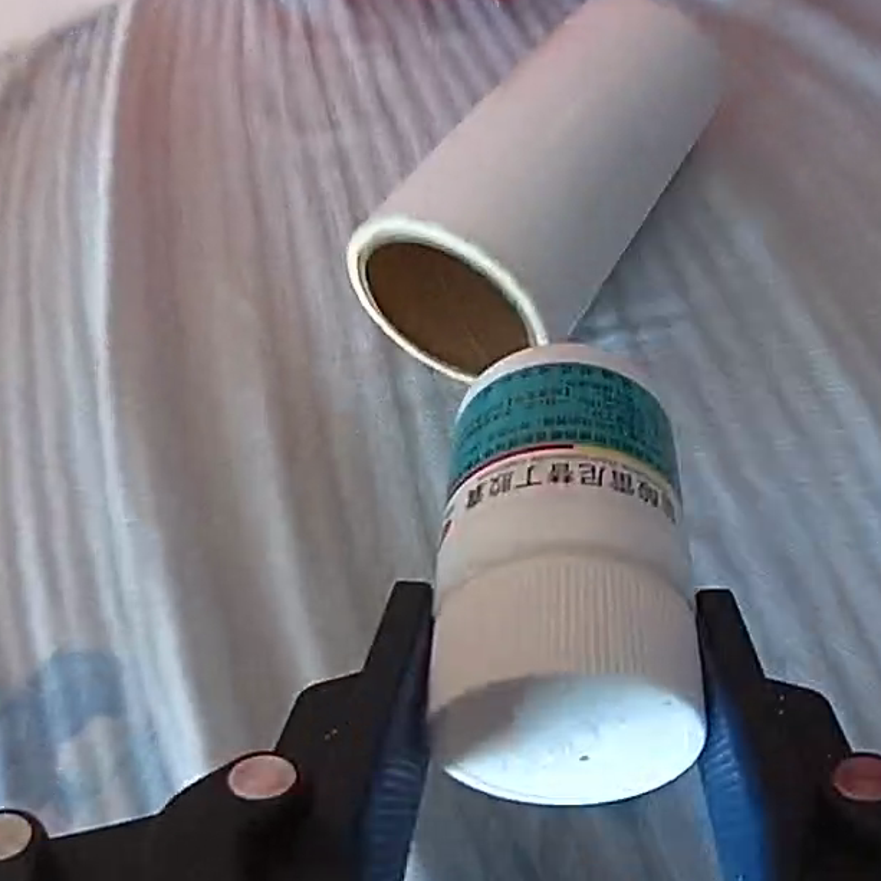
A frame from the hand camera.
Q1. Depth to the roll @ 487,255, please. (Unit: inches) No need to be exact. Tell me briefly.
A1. The roll @ 487,255 is at a depth of 6 inches.

